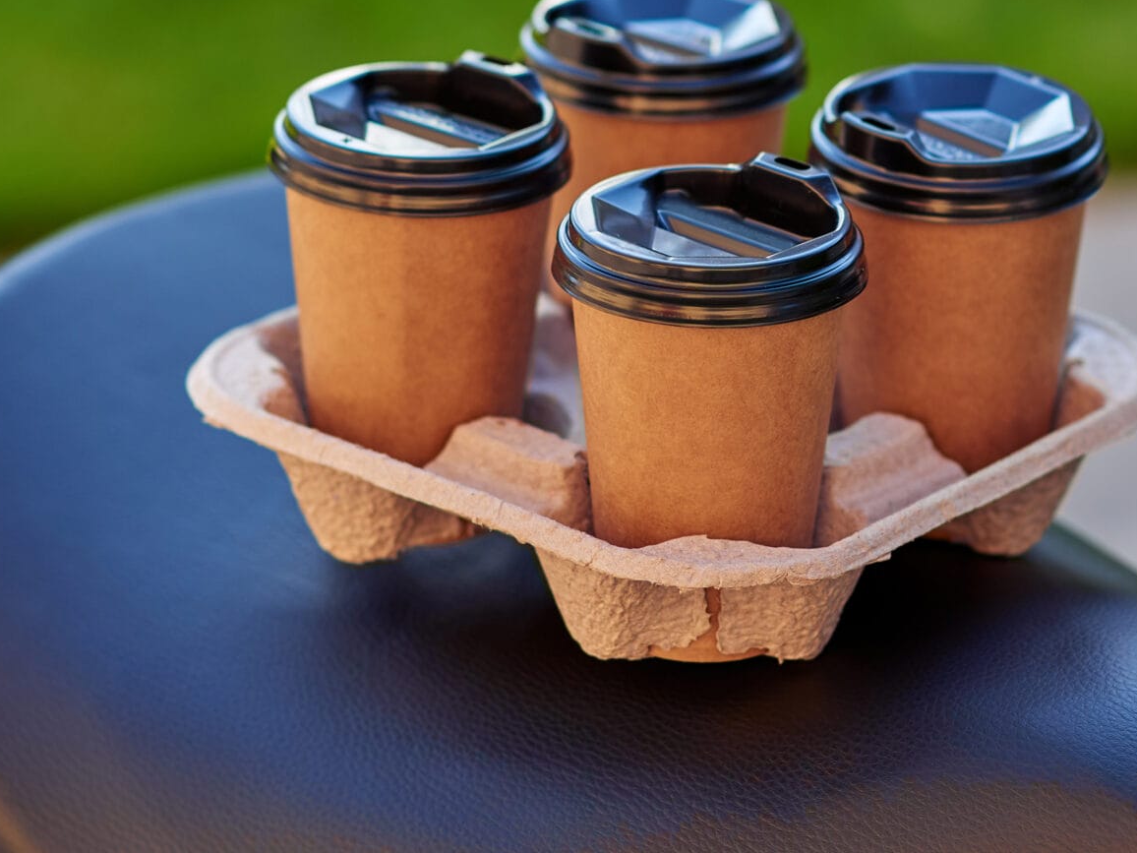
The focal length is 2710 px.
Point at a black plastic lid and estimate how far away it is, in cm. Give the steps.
Pixel: (713, 245)
Edges: (557, 248), (861, 242)
Size in the image = √((861 - 557)² + (248 - 242)²) = 304 px
Actual size ≈ 8.3 cm
Distance = focal length × actual size / size in the image = 2710 × 8.3 / 304 = 74.0 cm
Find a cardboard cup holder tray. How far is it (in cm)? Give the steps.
Pixel: (667, 573)
Edges: (209, 421), (1058, 501)
Size in the image = √((1058 - 209)² + (501 - 421)²) = 853 px
Actual size ≈ 25.3 cm
Distance = focal length × actual size / size in the image = 2710 × 25.3 / 853 = 80.4 cm
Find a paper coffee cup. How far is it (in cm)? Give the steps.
Pixel: (709, 346)
Edges: (679, 651), (717, 168)
Size in the image = √((717 - 679)² + (651 - 168)²) = 484 px
Actual size ≈ 13.3 cm
Distance = focal length × actual size / size in the image = 2710 × 13.3 / 484 = 74.5 cm
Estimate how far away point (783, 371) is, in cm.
74.0
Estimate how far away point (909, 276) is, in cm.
80.3
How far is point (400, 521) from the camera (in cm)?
82.8
